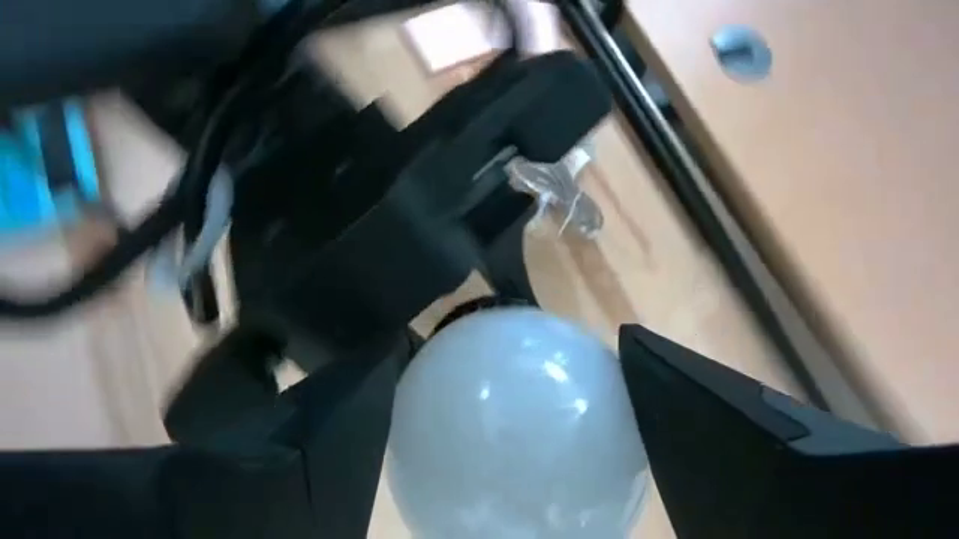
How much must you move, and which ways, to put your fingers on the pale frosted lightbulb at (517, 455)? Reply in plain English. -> To land the fingertips on the pale frosted lightbulb at (517, 455), translate the gripper 0.3 cm to the left, 0.7 cm down and 2.5 cm back.
